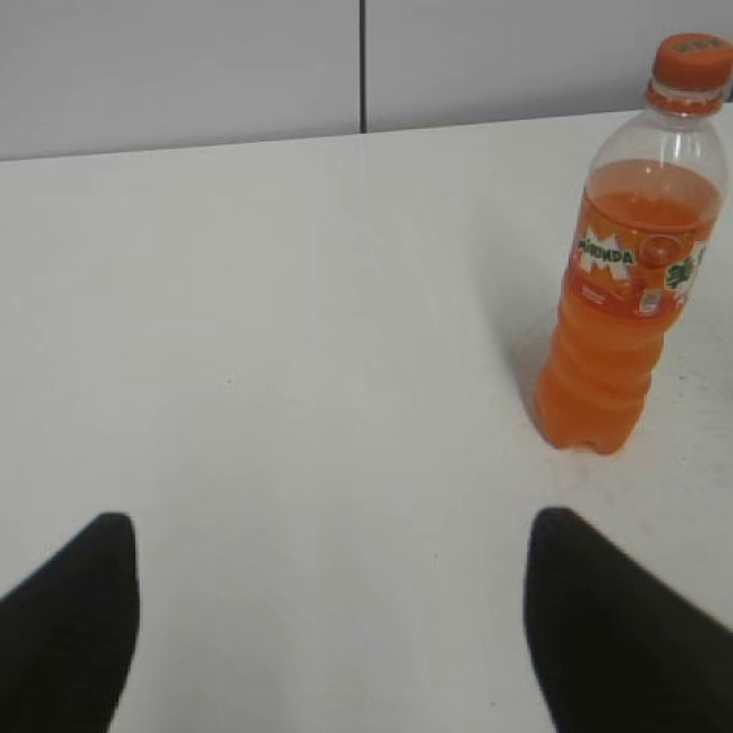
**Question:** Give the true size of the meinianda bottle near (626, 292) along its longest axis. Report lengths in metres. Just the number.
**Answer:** 0.228

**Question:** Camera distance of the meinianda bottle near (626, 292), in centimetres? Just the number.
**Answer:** 36.9

